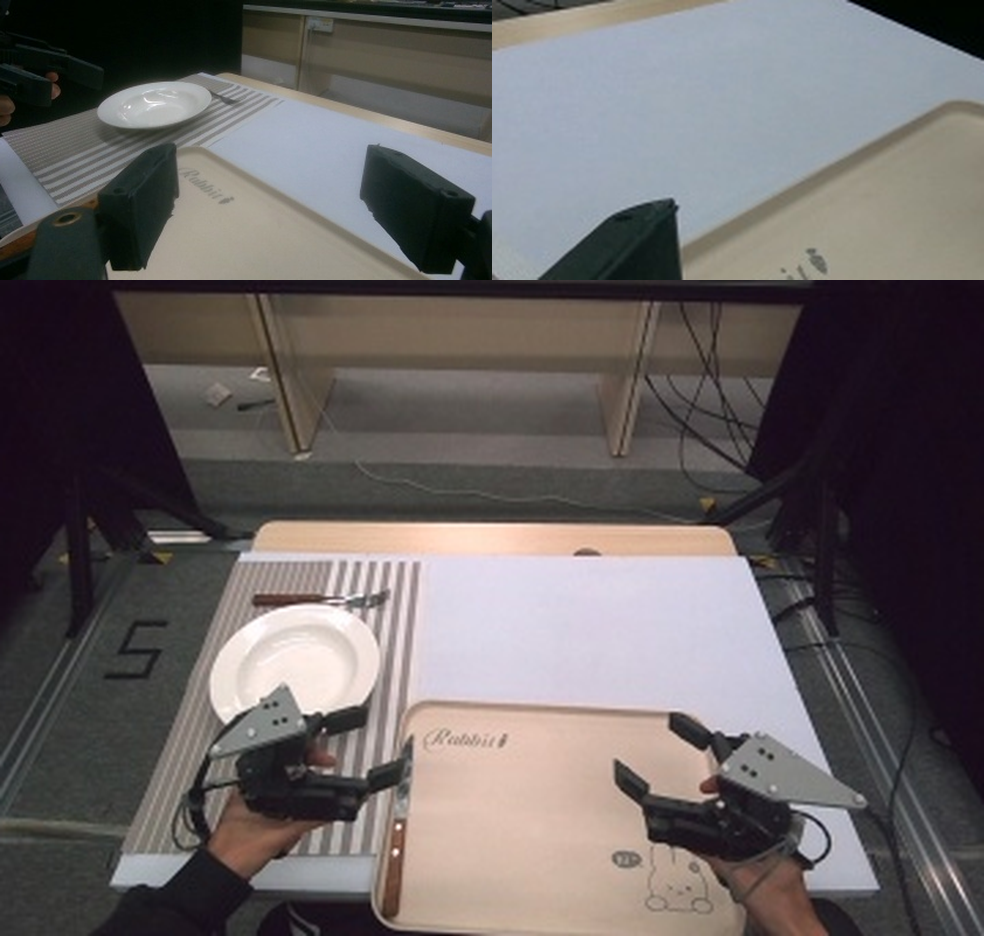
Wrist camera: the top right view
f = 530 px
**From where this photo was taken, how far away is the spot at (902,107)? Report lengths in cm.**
45.9 cm

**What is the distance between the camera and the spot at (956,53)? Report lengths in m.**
0.579 m

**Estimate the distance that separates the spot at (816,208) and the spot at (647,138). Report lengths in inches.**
5.2 in

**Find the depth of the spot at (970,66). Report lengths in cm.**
55.7 cm

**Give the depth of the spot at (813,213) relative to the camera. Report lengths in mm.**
321 mm

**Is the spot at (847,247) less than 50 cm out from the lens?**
Yes

